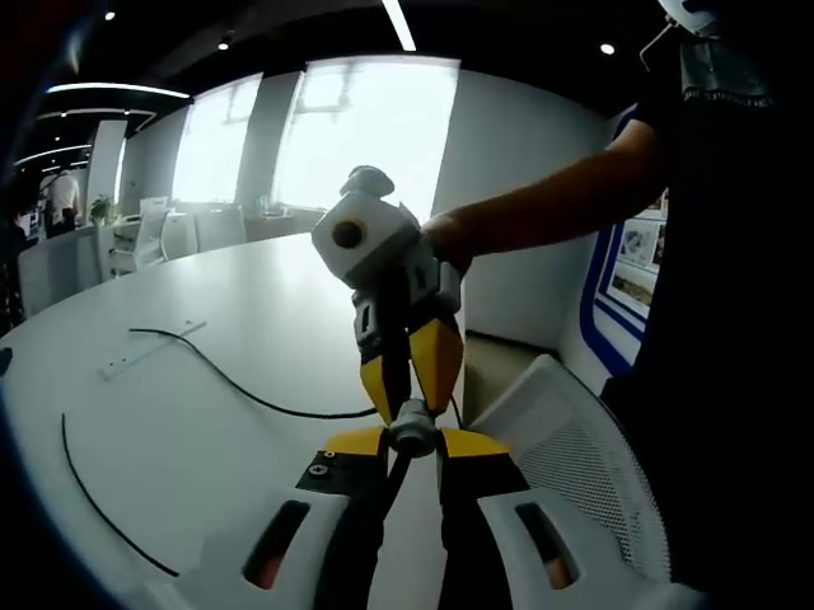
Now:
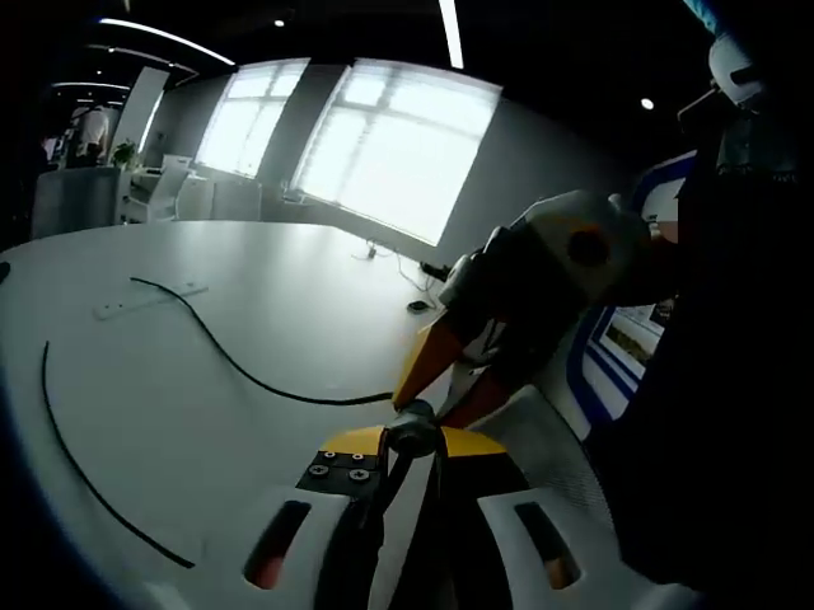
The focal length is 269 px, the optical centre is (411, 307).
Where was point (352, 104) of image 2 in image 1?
[314, 108]
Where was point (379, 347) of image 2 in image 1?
hidden
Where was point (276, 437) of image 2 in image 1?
[300, 458]
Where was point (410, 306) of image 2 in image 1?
hidden
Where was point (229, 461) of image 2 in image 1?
[258, 492]
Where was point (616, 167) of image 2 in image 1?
[589, 116]
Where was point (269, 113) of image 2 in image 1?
[233, 136]
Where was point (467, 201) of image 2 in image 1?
[448, 178]
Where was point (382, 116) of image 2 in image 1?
[345, 113]
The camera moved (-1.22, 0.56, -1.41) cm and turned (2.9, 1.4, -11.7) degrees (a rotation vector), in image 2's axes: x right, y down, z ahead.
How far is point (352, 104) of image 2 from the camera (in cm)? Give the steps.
Same point in image 1: (314, 108)
Lens distortion: too large to triangulate
Estimated depth ≈ 246.5 cm
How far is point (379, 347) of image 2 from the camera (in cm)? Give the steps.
Same point in image 1: hidden, so can't triangulate
Estimated depth ≈ 60.1 cm
